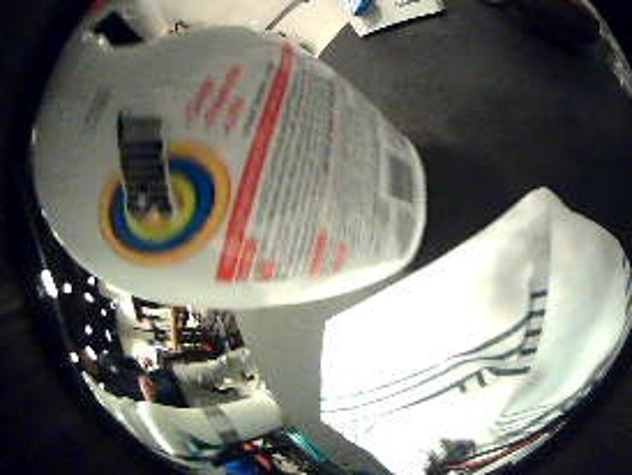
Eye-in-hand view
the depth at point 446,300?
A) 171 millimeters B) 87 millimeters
B)

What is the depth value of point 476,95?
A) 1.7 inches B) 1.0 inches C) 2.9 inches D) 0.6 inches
C)

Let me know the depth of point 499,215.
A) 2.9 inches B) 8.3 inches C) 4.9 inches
A)

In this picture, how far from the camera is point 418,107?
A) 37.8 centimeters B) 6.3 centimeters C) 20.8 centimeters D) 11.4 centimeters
D)

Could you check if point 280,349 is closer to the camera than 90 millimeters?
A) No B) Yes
A)

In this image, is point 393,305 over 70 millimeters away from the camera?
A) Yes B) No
A)

